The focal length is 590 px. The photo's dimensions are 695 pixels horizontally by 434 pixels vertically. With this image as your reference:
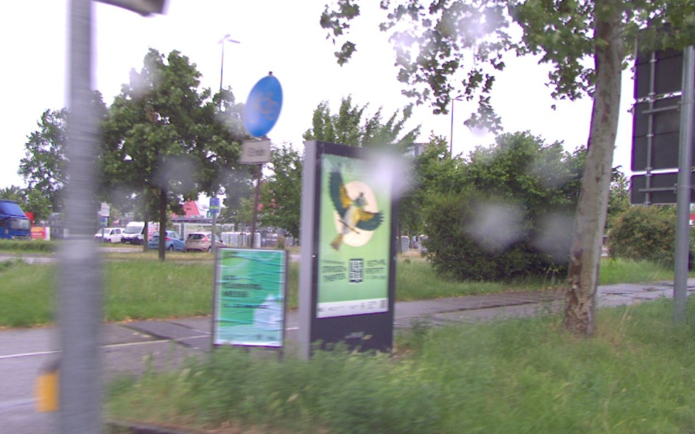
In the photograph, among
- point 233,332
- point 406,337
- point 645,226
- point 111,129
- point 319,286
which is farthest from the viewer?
point 645,226

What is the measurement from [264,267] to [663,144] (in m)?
8.05

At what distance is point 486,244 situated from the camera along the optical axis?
18891mm

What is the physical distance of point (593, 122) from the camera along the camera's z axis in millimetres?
7295

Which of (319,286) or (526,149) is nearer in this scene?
(319,286)

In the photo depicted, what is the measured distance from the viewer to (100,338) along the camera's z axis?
24.3 ft

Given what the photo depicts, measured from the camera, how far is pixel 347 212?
21.8ft

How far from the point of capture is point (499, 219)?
734 inches

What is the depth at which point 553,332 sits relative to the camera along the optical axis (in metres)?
6.95

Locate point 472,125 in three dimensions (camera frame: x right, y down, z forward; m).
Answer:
(2.33, -1.66, 11.61)

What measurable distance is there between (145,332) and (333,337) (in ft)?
10.1

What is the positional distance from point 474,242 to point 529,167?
3.37 m

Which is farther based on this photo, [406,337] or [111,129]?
[111,129]

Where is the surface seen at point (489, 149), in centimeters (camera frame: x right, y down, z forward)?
(475, -217, 2073)

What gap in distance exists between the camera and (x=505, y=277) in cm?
1936

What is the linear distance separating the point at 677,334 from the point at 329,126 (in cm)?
838

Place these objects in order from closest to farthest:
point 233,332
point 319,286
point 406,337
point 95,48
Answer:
point 95,48 → point 233,332 → point 319,286 → point 406,337

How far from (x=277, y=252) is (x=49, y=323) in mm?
4901

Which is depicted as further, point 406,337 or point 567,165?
point 567,165

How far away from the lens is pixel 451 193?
20062mm

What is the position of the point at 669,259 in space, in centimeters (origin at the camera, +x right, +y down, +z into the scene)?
(1543, 205, 3027)

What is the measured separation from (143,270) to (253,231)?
10.8m

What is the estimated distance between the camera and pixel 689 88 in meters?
9.93
